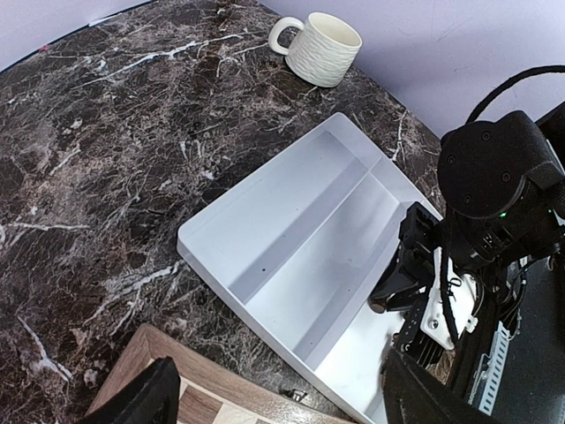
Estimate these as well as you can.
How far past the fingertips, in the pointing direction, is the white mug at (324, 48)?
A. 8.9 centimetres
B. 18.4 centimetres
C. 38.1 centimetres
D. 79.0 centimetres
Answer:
C. 38.1 centimetres
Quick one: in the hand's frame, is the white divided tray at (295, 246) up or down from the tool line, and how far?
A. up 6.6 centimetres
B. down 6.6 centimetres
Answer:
B. down 6.6 centimetres
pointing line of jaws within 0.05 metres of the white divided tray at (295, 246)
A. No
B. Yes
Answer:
A. No
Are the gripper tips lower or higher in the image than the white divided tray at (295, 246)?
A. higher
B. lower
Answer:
B. lower
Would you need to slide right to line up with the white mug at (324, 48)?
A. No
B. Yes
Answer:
B. Yes
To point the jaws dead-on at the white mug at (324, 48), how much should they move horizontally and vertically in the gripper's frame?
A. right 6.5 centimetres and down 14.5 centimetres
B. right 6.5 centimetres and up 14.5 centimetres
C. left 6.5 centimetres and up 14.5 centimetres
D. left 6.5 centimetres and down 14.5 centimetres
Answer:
B. right 6.5 centimetres and up 14.5 centimetres
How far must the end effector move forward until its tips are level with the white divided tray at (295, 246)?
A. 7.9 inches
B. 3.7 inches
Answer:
A. 7.9 inches
